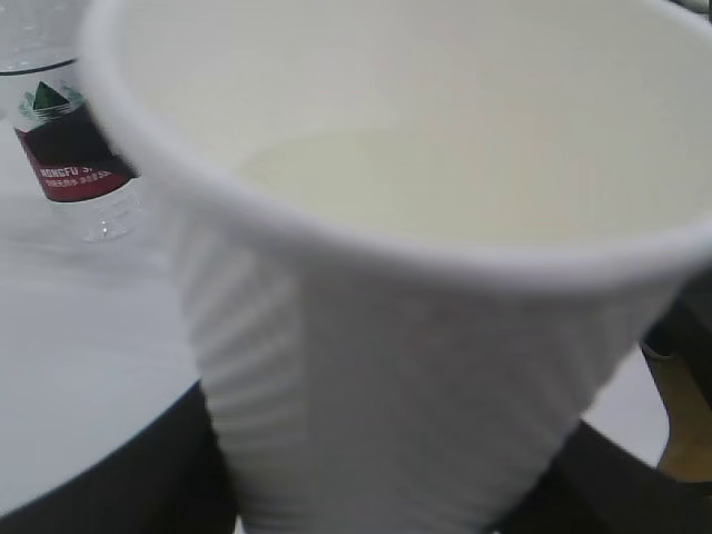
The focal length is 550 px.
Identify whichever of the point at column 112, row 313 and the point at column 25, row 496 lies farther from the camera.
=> The point at column 112, row 313
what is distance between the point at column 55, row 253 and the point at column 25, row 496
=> 18.9 centimetres
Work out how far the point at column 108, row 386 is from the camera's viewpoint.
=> 29.6 centimetres
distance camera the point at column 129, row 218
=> 40.6 centimetres
